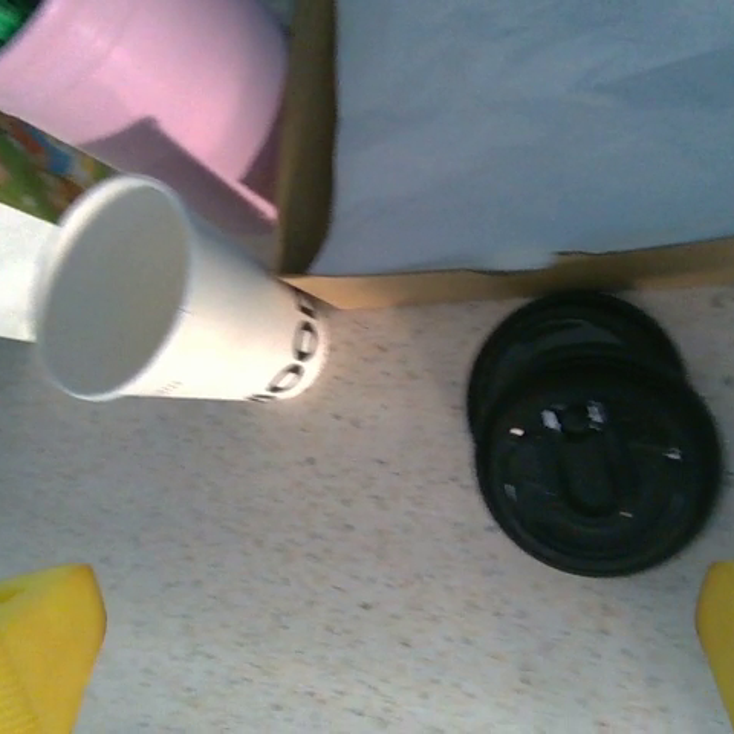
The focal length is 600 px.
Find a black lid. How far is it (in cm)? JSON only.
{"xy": [598, 454], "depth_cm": 20.8}
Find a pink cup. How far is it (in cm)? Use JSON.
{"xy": [97, 72], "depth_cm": 21.5}
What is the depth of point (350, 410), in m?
0.297
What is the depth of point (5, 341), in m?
0.437
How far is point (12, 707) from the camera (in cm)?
7.4
